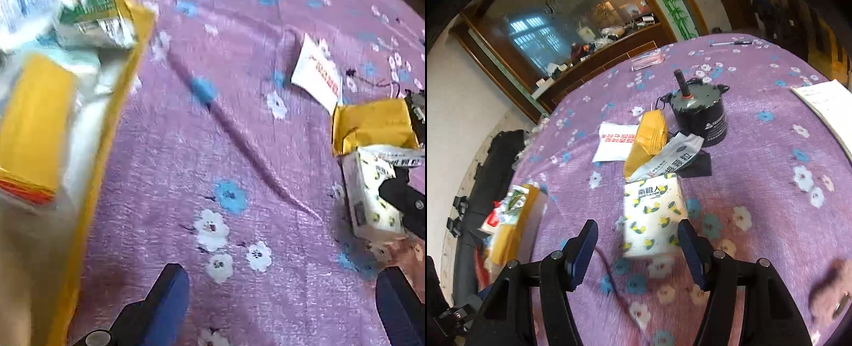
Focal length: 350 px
(1) How do the point at (346, 63) and the tissue pack located at (368, 197) compare, which is closer to the camera?
Solution: The tissue pack located at (368, 197).
(2) Checking: how far is the yellow box located at (140, 20) from my camera right now, in cm?
Solution: 22.4 cm.
(3) Estimate the camera's range to the point at (299, 41). Use cm.
Solution: 34.1 cm.
(4) Which one is farther, camera-wise: the point at (114, 171) or the point at (81, 311)?
Solution: The point at (114, 171).
(5) How far back from the lens is the point at (175, 30), in cm?
Solution: 26.1 cm.
(6) What's the depth of the point at (89, 166) in this frame, in cm?
Solution: 14.9 cm.
(7) What distance is the point at (269, 124) from the camera at, in cm?
Solution: 27.7 cm.
